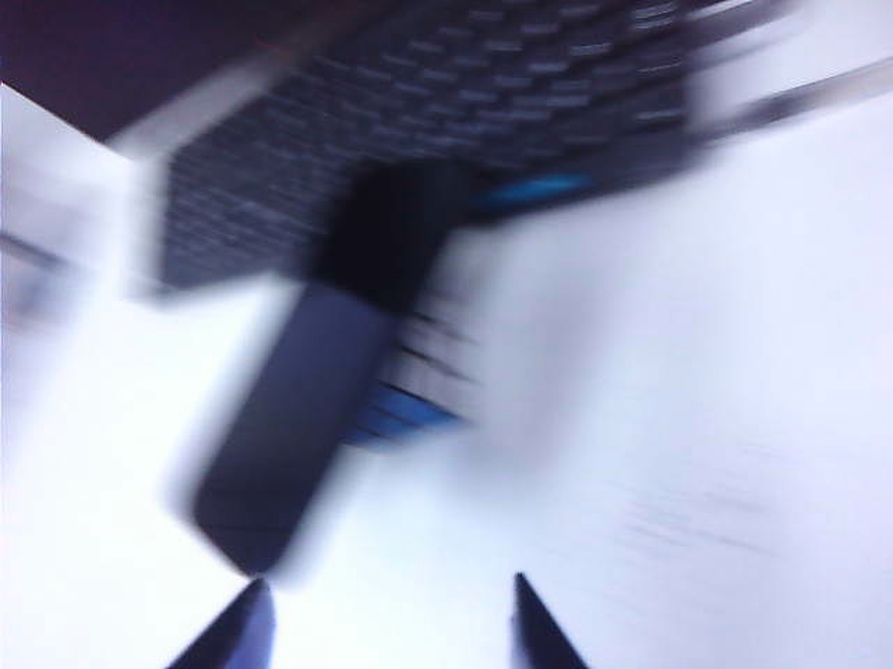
**What forward distance along the tool axis separates the fingertips from the keyboard at (560,96) in m? Tell me briefly.**
Still 0.226 m.

**Please report the left/right offset of the keyboard at (560,96) from the gripper. [m] Tell me briefly.**
It's 0.050 m to the right.

**What's the end-effector-frame vertical offset between the gripper's line and the keyboard at (560,96) in m? Tell me briefly.**
Offset is 0.025 m up.

